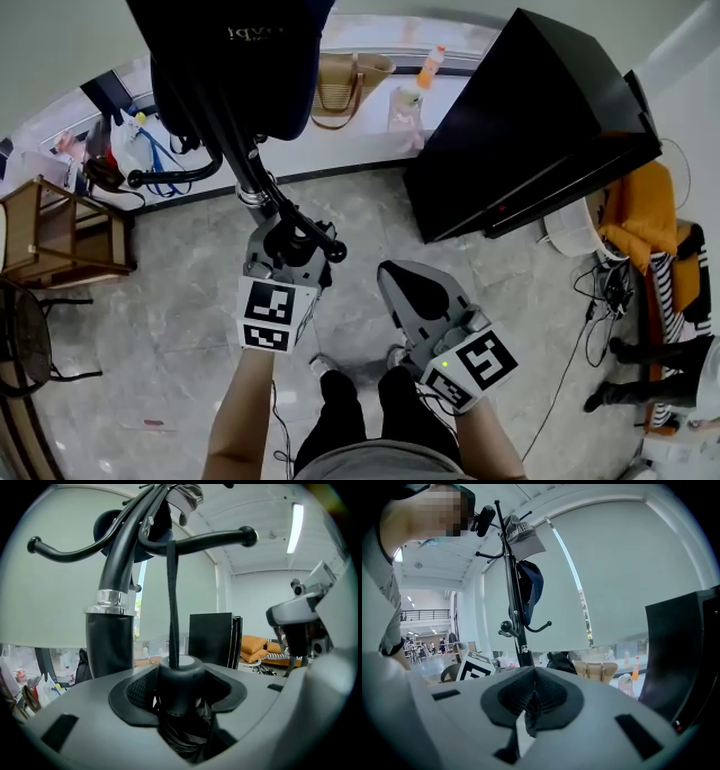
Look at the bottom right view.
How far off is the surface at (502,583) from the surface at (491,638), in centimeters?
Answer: About 104.2 centimeters, straight-line.
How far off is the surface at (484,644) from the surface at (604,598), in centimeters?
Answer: About 196.7 centimeters, straight-line.
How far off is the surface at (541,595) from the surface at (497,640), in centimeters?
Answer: About 111.6 centimeters, straight-line.
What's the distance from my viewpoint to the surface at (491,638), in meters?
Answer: Looks like 1.553 meters.
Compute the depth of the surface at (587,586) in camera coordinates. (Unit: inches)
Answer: 25.3 inches.
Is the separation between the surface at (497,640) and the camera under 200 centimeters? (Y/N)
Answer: Y
